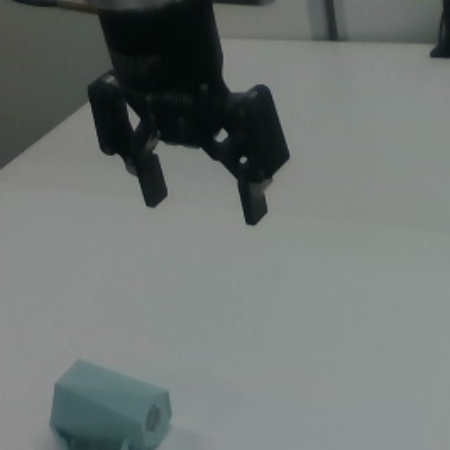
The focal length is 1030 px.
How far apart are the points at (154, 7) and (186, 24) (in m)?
0.022
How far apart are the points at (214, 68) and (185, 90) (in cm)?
2.6
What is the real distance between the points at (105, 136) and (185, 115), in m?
0.091
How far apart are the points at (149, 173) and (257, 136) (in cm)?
12.4
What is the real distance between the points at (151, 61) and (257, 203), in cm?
12.7
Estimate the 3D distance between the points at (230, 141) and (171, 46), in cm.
8.1
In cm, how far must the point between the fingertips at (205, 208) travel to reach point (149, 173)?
5.0
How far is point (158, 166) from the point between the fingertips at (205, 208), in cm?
5.1
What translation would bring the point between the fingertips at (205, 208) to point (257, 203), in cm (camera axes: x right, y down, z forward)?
4.1, -0.1, -4.0
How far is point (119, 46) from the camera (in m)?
0.662
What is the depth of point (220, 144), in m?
0.699
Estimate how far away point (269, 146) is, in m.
0.707
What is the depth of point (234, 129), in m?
0.717
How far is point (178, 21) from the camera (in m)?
0.648
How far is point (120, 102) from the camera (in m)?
0.738
